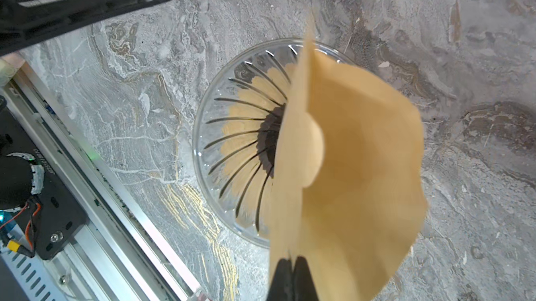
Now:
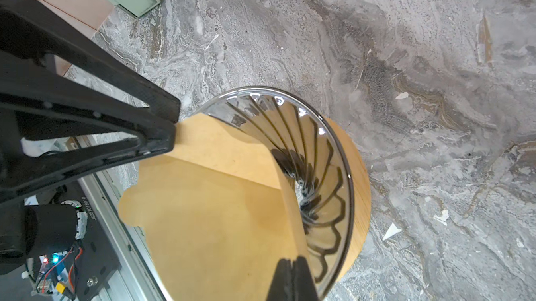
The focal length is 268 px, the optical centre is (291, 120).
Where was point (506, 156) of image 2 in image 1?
[461, 121]
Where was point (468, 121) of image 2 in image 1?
[435, 90]
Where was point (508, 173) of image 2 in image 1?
[461, 135]
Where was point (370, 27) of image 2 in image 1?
out of view
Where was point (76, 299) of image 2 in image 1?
[36, 256]
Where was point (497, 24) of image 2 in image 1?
[466, 9]
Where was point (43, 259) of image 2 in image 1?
out of view
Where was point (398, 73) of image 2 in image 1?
[382, 43]
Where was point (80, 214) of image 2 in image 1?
[35, 168]
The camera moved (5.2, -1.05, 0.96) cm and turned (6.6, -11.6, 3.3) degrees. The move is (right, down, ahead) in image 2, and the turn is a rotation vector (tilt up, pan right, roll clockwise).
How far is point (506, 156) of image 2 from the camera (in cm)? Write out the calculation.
Match in image 1: (461, 121)
Lens distortion: small
Without the rotation = (461, 121) rotated by (-6.6, 11.6, -3.3) degrees = (552, 142)
Parallax in x = 552 - 506 = 46 px
Pixels from centre = 552 - 291 = 261 px
Depth = (focal length * move right - pixels from centre * move ahead) / parallax = (268 * 5.2 - 261 * 0.96) / 46 = (1393.6 - 250.56) / 46 = 1143.04 / 46 = 24.8 cm
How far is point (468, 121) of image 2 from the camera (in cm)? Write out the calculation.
Match in image 1: (435, 90)
Lens distortion: small
Without the rotation = (435, 90) rotated by (-6.6, 11.6, -3.3) degrees = (511, 108)
Parallax in x = 511 - 468 = 43 px
Pixels from centre = 511 - 291 = 220 px
Depth = (focal length * move right - pixels from centre * move ahead) / parallax = (268 * 5.2 - 220 * 0.96) / 43 = (1393.6 - 211.2) / 43 = 1182.4 / 43 = 27.5 cm
